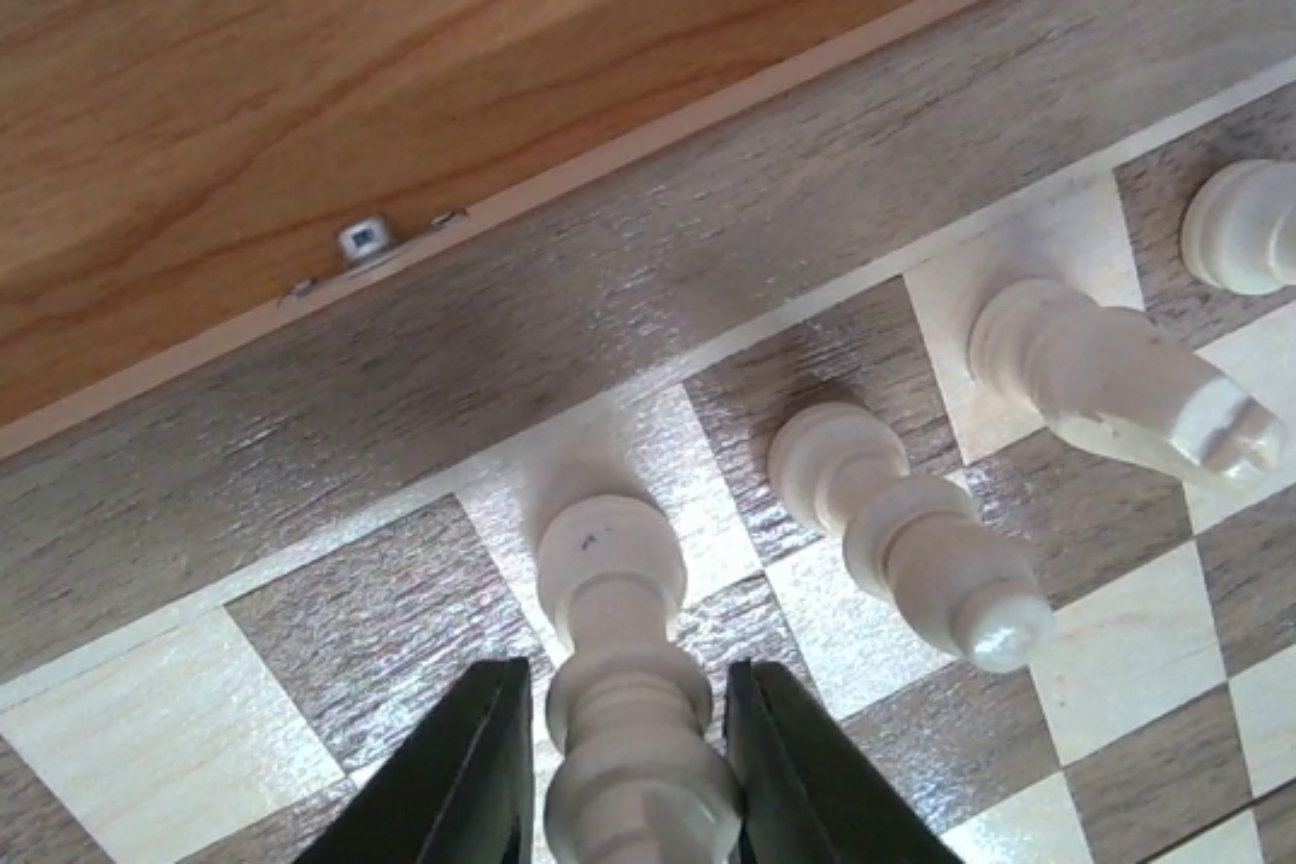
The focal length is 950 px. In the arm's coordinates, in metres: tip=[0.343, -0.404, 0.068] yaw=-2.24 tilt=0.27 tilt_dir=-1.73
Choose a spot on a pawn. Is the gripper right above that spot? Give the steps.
Pawn: pixel (1265, 228)
Going straight down, the gripper lands at: (632, 716)
Error right in the picture ≈ 0.083 m
Error up in the picture ≈ 0.044 m
Picture right, in the arm's axes = (cos(yaw), sin(yaw)) = (cos(-2.24), sin(-2.24)) = (-0.620, -0.784)
Picture up, in the arm's axes = (-sin(yaw), cos(yaw)) = (0.784, -0.620)
Move = error right × picture right + error up × picture up = 0.083 × (-0.620, -0.784) + 0.044 × (0.784, -0.620) = (-0.017, -0.092) m
Goal = tip + move = (0.343, -0.404) + (-0.017, -0.092) = (0.326, -0.496) m
Distance to move = √((-0.017)² + (-0.092)²) = 0.094 m
Lined up (within 0.02 m)? 0.094 ≥ 0.02, so no
